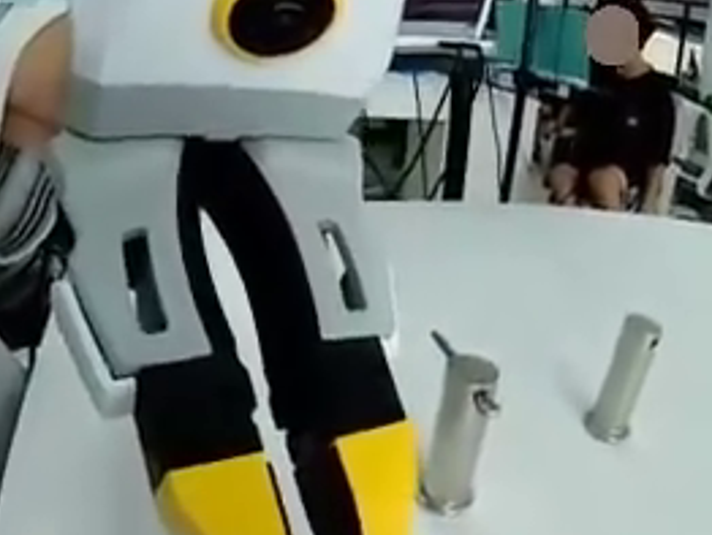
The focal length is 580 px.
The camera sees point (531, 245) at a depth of 51.9 cm.
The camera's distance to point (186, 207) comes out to 13.5 cm.
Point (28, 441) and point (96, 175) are 17.8 cm apart.
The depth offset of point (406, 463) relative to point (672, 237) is -50.8 cm.
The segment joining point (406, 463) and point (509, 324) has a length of 26.2 cm.
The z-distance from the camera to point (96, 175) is 12.3 cm.
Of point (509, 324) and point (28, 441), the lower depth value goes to point (28, 441).
